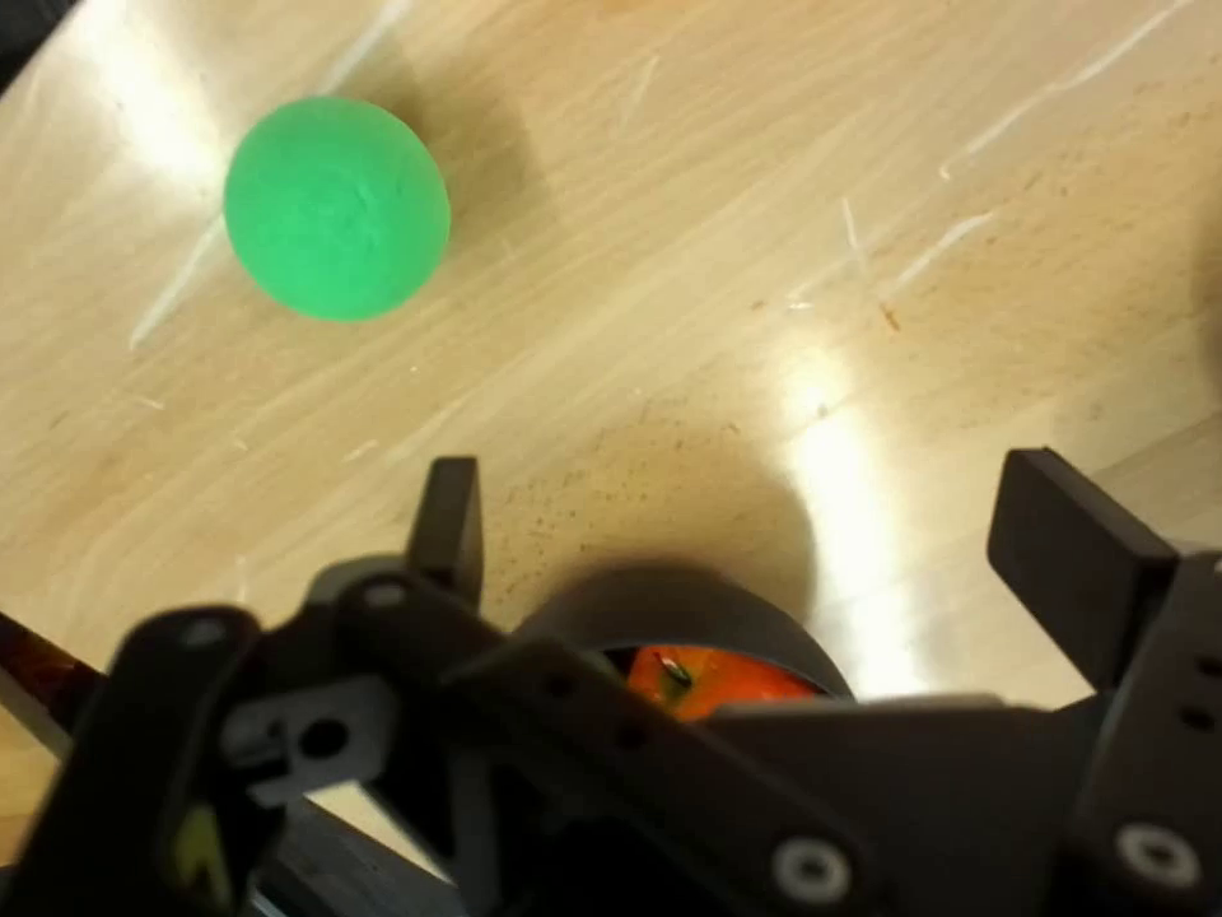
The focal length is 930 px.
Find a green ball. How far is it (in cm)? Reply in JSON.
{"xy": [334, 186], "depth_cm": 22.9}
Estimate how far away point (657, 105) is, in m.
0.27
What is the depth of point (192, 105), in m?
0.28
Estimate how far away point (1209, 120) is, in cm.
27.1
